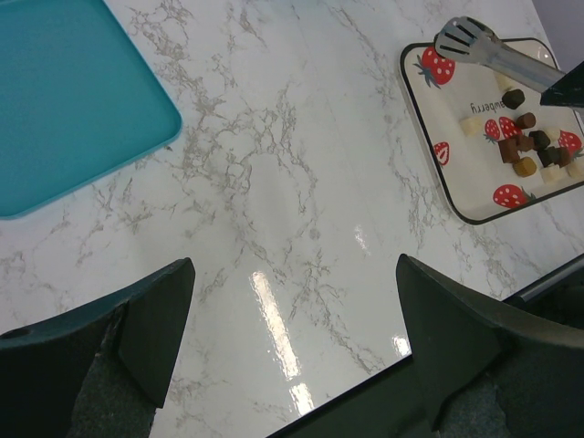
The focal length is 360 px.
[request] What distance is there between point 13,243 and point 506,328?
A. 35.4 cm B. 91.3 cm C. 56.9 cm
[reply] A.
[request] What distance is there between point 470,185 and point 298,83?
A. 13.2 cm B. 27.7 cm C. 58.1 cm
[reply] B.
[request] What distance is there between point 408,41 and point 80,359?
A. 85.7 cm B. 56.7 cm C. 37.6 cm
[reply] B.
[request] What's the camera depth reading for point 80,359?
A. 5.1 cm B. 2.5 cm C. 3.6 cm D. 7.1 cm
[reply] D.
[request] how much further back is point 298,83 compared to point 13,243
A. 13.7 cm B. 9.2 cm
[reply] A.
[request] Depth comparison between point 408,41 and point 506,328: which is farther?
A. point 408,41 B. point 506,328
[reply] A.
